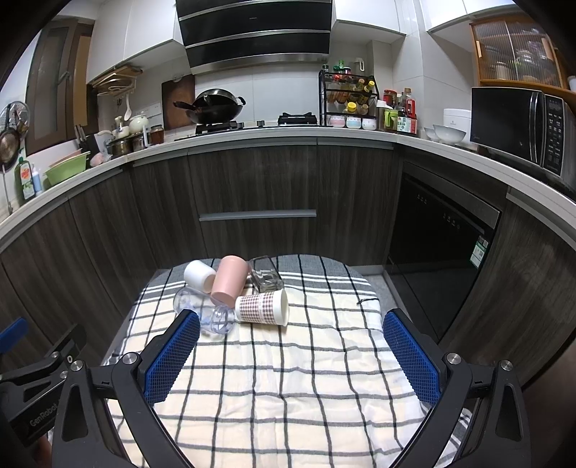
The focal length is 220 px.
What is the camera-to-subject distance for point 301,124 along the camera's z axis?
0.971m

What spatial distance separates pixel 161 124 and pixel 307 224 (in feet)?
4.311

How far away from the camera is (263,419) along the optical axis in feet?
0.837

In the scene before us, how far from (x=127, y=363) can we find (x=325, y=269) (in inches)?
21.05

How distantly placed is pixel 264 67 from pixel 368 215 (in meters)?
1.171

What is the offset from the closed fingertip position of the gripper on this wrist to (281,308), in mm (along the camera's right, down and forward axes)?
(-19, 74, 264)

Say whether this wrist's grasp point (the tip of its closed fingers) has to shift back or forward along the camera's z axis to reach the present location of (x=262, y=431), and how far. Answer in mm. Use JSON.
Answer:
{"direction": "forward", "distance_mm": 108}

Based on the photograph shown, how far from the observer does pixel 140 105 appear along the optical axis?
3.675 ft

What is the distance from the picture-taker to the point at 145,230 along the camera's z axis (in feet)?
3.541

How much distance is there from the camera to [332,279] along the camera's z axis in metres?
0.536

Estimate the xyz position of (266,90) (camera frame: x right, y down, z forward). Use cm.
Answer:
(-16.5, -103.7, 119.0)

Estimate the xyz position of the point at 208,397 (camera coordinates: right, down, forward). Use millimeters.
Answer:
(-134, 244, 281)

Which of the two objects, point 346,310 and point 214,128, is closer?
point 346,310

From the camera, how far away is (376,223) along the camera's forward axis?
1.066 m

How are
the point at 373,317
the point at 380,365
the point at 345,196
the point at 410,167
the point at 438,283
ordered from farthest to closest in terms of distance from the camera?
1. the point at 345,196
2. the point at 410,167
3. the point at 438,283
4. the point at 373,317
5. the point at 380,365

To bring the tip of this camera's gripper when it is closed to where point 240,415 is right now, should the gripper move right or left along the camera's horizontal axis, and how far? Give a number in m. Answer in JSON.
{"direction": "left", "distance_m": 0.078}

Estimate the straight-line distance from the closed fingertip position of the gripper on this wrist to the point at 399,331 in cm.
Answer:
6.4

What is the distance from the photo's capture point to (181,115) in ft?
4.019

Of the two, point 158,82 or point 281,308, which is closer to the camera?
point 281,308

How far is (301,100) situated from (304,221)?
858 mm

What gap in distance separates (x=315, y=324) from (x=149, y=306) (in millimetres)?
400

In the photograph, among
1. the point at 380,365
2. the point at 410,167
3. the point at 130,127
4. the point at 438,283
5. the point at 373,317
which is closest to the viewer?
the point at 380,365

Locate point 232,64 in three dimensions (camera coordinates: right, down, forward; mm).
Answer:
(-382, -1195, 1038)

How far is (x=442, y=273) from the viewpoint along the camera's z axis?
24.90 inches

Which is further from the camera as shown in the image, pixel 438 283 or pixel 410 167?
pixel 410 167

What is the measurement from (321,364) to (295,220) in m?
0.798

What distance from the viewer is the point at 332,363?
34.2 centimetres
